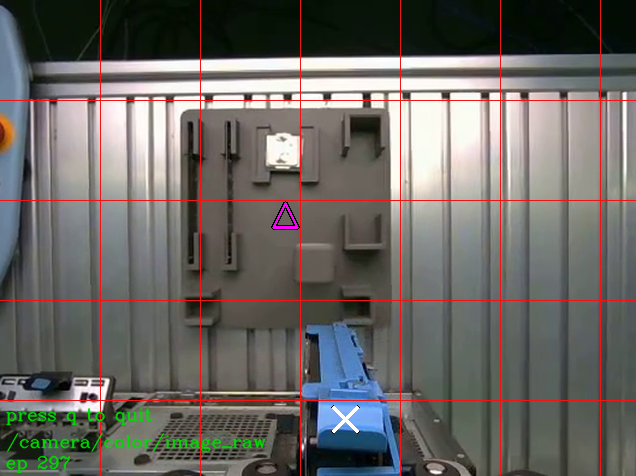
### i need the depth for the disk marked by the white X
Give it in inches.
4.8 inches

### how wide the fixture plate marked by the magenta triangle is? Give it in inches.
7.7 inches

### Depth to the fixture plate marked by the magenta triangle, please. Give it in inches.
18.6 inches

